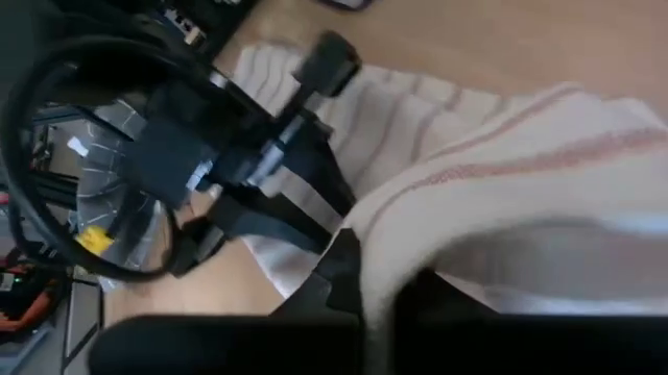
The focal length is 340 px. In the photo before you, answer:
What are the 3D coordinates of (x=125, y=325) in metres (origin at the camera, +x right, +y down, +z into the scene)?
(-0.021, 0.014, 0.034)

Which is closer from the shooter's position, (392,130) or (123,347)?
(123,347)

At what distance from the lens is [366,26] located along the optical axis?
31.2cm

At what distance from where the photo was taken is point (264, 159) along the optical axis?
0.206m

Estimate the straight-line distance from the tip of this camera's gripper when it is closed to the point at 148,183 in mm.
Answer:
105

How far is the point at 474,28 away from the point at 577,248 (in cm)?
16.6

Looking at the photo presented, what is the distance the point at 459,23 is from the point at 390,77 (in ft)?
0.200

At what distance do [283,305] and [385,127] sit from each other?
199mm

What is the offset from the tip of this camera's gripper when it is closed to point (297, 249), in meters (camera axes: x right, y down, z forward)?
(-0.037, 0.028, 0.144)

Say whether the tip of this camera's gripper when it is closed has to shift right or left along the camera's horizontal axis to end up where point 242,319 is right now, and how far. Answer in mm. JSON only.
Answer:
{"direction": "left", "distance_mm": 20}

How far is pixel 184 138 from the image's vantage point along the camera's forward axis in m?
0.150

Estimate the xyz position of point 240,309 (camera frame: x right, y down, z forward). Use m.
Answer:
(-0.075, 0.099, 0.272)

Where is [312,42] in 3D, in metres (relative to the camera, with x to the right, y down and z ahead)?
(-0.022, -0.155, 0.361)

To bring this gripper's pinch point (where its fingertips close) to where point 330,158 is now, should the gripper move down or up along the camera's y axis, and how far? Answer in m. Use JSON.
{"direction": "up", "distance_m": 0.036}

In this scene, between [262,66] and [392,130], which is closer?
[392,130]

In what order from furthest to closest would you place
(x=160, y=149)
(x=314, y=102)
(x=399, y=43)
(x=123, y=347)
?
(x=399, y=43) → (x=314, y=102) → (x=160, y=149) → (x=123, y=347)

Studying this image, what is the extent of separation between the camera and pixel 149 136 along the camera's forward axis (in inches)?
5.85

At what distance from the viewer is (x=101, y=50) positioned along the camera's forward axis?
0.150 m

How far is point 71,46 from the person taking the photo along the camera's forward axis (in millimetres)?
138

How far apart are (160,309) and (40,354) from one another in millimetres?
2694

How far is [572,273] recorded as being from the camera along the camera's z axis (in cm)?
13.9

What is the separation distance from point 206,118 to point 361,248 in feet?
0.338

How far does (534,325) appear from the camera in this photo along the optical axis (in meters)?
0.035

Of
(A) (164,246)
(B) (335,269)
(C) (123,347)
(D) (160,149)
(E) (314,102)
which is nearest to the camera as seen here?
(C) (123,347)

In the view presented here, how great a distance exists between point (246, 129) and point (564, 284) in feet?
0.577

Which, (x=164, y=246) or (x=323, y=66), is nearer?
(x=323, y=66)

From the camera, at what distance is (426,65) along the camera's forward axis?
0.249 meters
